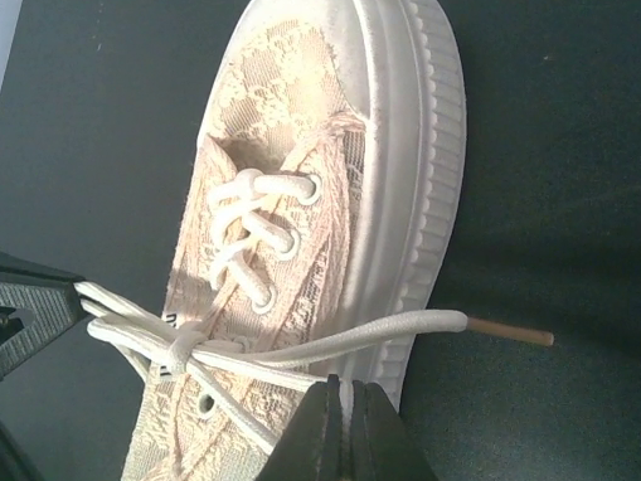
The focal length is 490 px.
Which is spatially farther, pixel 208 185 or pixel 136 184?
pixel 136 184

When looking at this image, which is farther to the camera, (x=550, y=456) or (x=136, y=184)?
(x=136, y=184)

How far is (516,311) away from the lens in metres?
0.14

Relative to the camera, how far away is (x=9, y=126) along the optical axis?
1.727ft

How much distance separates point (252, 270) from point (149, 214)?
0.17 metres

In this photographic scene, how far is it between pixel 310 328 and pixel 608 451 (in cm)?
8.0

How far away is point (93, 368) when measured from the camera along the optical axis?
0.30 meters

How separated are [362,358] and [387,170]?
0.05 m

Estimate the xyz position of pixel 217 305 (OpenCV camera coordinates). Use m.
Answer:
(-0.030, 0.019, 0.143)

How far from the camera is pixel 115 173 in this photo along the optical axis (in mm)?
329

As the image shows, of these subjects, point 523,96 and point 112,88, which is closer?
point 523,96

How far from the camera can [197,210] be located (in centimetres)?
17.0

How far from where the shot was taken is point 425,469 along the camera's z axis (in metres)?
0.06

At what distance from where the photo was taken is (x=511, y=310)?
0.14m

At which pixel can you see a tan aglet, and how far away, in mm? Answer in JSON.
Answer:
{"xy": [516, 333], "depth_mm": 136}

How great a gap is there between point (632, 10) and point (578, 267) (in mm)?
72

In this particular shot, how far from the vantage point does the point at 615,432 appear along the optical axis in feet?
0.39

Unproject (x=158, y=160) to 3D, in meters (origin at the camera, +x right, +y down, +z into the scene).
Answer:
(-0.096, -0.047, 0.293)
